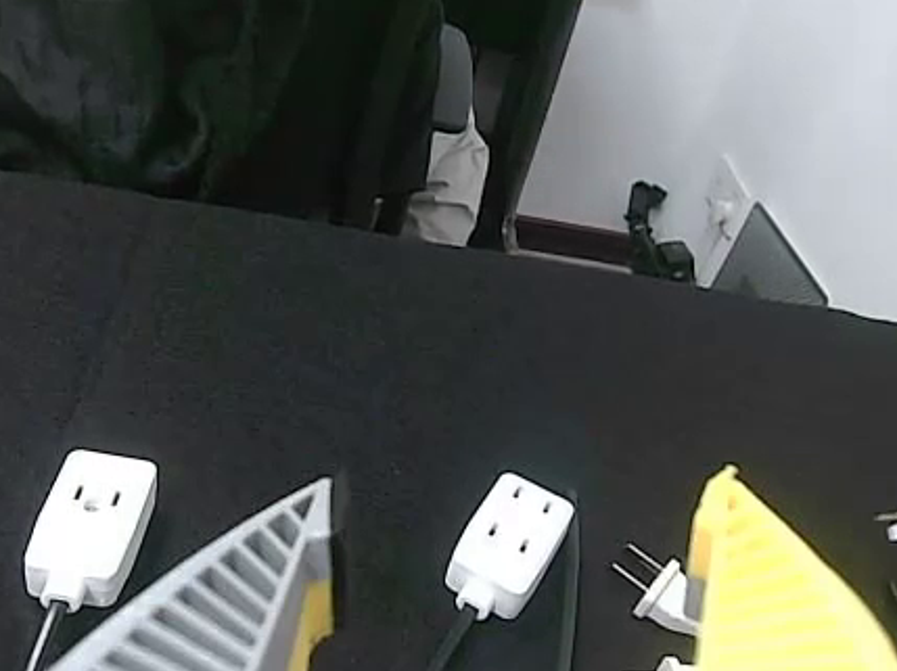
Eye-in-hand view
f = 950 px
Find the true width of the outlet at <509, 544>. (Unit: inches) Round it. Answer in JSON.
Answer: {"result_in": 1}
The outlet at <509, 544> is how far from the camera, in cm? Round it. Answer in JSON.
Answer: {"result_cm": 32}
